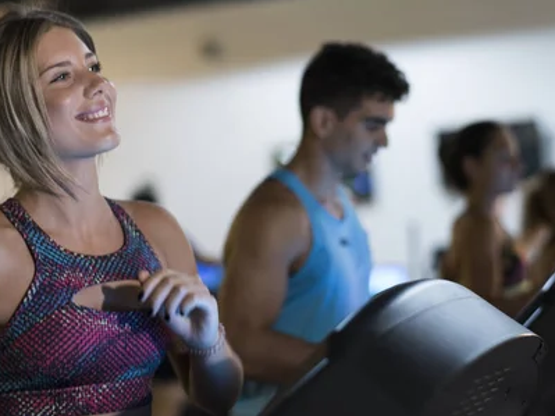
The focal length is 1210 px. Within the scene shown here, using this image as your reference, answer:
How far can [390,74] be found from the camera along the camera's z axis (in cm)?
234

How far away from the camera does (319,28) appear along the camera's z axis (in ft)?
26.9

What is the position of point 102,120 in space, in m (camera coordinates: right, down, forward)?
(-0.21, -0.11, 1.48)

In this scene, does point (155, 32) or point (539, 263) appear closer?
point (539, 263)

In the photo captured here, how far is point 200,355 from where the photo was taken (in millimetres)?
1475

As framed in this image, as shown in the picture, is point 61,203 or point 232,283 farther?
point 232,283

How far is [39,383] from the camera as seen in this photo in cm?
140

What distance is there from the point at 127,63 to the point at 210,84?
65 cm

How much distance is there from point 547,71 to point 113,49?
3109 millimetres

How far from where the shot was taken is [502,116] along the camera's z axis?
7.72m

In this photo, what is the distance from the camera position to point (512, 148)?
131 inches

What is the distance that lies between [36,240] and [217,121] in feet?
23.2

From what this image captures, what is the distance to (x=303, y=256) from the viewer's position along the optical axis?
2104 mm

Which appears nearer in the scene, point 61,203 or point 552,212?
point 61,203

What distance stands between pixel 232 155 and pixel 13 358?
7.07 m

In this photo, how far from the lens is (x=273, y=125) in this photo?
8.33 metres

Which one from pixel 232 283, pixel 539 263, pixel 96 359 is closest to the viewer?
pixel 96 359

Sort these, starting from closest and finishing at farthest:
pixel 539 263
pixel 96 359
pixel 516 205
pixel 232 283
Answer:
pixel 96 359 → pixel 232 283 → pixel 539 263 → pixel 516 205

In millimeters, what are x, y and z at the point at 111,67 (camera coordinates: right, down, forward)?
(-1188, -1009, 8714)

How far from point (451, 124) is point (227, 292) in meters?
5.93

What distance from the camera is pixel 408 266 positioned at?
7928mm

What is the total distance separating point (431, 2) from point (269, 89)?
1.28m

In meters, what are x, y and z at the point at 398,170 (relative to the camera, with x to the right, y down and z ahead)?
(0.80, -0.25, 7.96)
